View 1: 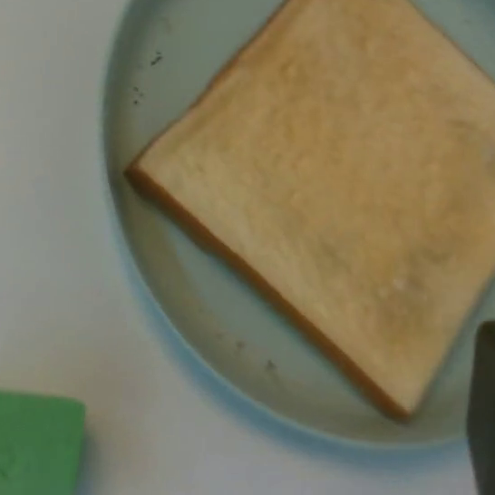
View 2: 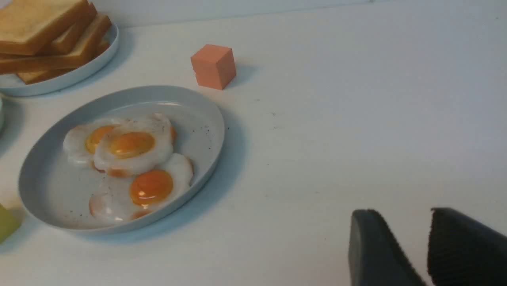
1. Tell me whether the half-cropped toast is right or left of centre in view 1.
right
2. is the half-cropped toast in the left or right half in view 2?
left
